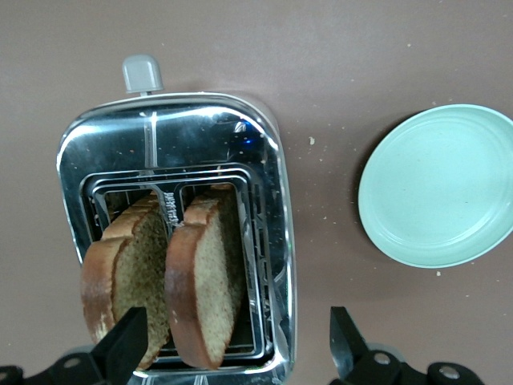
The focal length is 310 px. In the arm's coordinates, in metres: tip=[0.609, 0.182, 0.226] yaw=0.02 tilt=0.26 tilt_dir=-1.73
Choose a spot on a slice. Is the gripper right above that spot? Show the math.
Slice: pixel (205, 274)
Where the gripper would land: (247, 259)
Offset right in the picture ≈ -0.024 m
Offset up in the picture ≈ 0.006 m (measured parallel to the ground, though from here the point appears below the landing spot)
Picture right, in the arm's axes = (cos(yaw), sin(yaw)) = (cos(0.02), sin(0.02)) = (1.000, 0.020)
Picture up, in the arm's axes = (-sin(yaw), cos(yaw)) = (-0.020, 1.000)
Move = offset right × picture right + offset up × picture up = -0.024 × (1.000, 0.020) + 0.006 × (-0.020, 1.000) = (-0.024, 0.006) m
Target = tip + move = (0.609, 0.182) + (-0.024, 0.006) = (0.585, 0.188) m
Length of the move = √((-0.024)² + 0.006²) = 0.025 m
Lined up (within 0.02 m)? 0.025 ≥ 0.02, so no
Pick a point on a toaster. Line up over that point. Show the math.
Toaster: pixel (170, 146)
Where the gripper would land: (247, 259)
Offset right in the picture ≈ -0.044 m
Offset up in the picture ≈ 0.080 m
Picture right, in the arm's axes = (cos(yaw), sin(yaw)) = (cos(0.02), sin(0.02)) = (1.000, 0.020)
Picture up, in the arm's axes = (-sin(yaw), cos(yaw)) = (-0.020, 1.000)
Move = offset right × picture right + offset up × picture up = -0.044 × (1.000, 0.020) + 0.080 × (-0.020, 1.000) = (-0.046, 0.079) m
Target = tip + move = (0.609, 0.182) + (-0.046, 0.079) = (0.563, 0.261) m
Length of the move = √((-0.046)² + 0.079²) = 0.091 m
Lined up already (within 0.02 m)? 0.091 ≥ 0.02, so no
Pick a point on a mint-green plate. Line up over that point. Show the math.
Mint-green plate: pixel (435, 194)
Where the gripper would land: (247, 259)
Offset right in the picture ≈ 0.217 m
Offset up in the picture ≈ -0.016 m (measured parallel to the ground, though from here the point appears above the landing spot)
Picture right, in the arm's axes = (cos(yaw), sin(yaw)) = (cos(0.02), sin(0.02)) = (1.000, 0.020)
Picture up, in the arm's axes = (-sin(yaw), cos(yaw)) = (-0.020, 1.000)
Move = offset right × picture right + offset up × picture up = 0.217 × (1.000, 0.020) + (-0.016) × (-0.020, 1.000) = (0.217, -0.012) m
Target = tip + move = (0.609, 0.182) + (0.217, -0.012) = (0.826, 0.170) m
Length of the move = √(0.217² + (-0.012)²) = 0.217 m
Lined up already (within 0.02 m)? 0.217 ≥ 0.02, so no
